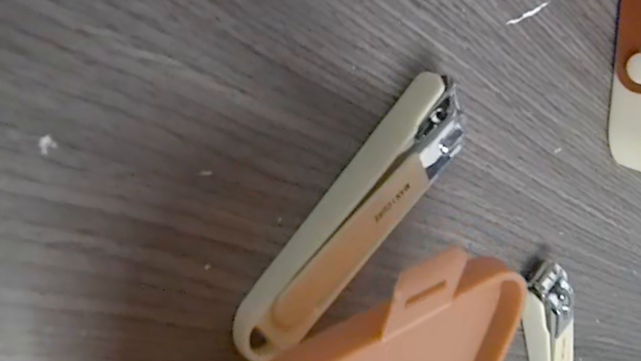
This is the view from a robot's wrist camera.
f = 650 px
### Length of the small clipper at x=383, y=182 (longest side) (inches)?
3.4 inches

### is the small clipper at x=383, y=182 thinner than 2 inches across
yes

